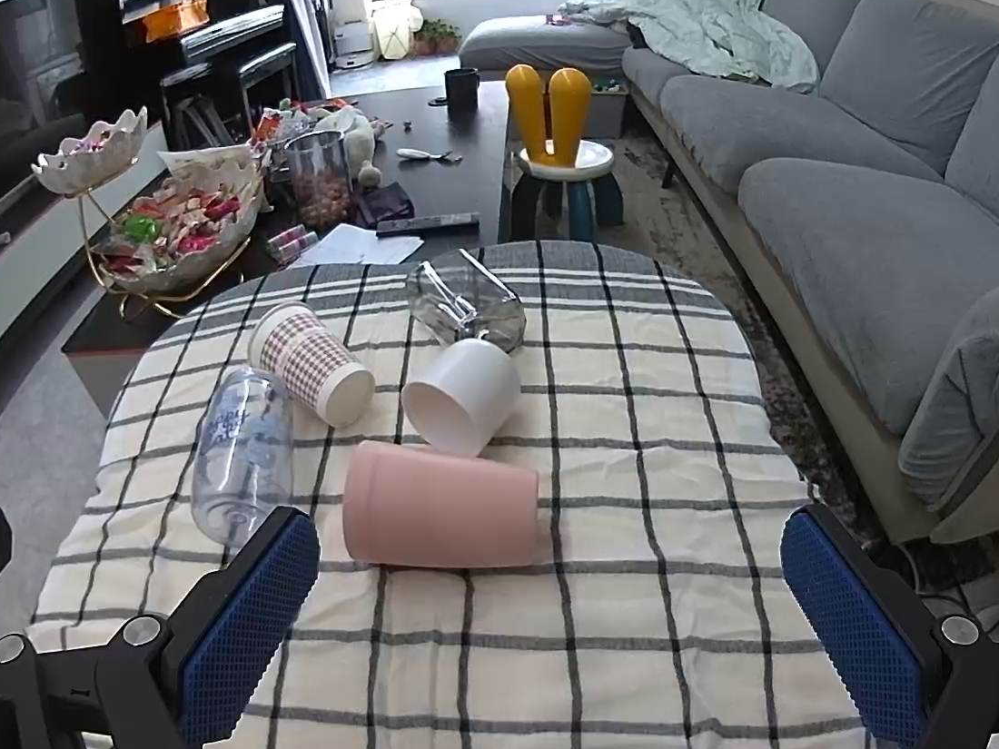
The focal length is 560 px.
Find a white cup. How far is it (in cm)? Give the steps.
Pixel: (462, 395)
Endpoints: (426, 365), (502, 427)
Span in the image = sqrt((502 - 426)^2 + (427 - 365)^2) = 98 px
Physical span ≈ 6.5 cm
Depth = focal length * physical span / span in the image = 560 * 6.5 / 98 = 37.1 cm
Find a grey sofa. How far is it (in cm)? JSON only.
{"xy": [951, 200], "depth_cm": 97.7}
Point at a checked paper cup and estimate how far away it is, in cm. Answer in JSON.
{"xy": [311, 351], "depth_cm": 39.2}
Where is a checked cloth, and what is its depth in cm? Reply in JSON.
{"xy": [542, 681], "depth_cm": 26.8}
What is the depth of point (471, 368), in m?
0.37
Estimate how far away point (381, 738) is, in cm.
23.7
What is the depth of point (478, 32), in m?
2.40
